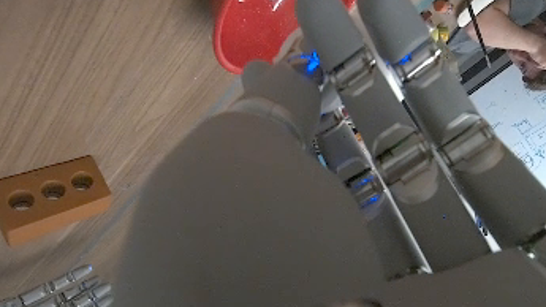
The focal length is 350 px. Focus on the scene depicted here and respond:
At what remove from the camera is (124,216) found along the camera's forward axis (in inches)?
26.57

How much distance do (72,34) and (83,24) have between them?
1.1 cm

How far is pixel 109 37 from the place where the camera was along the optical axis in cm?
31.1

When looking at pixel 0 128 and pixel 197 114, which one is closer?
pixel 0 128

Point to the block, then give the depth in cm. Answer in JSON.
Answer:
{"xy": [46, 195], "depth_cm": 41.6}

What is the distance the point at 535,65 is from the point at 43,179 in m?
1.597

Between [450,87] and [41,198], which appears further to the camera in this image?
[41,198]

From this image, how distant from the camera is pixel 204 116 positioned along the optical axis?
1.706 ft

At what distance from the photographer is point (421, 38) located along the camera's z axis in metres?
0.111

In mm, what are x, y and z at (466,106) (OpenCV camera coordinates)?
(61, -13, 105)

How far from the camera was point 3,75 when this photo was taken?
0.945ft

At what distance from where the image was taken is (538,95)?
5.593 feet

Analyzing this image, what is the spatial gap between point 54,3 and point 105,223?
1.538ft

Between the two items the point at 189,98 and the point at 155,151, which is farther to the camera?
the point at 155,151

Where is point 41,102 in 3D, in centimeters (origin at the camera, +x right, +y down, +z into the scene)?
(-19.4, -3.8, 32.9)

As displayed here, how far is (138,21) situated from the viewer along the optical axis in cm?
31.4

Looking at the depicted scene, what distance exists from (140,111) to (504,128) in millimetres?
1967

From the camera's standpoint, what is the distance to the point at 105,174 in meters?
0.503
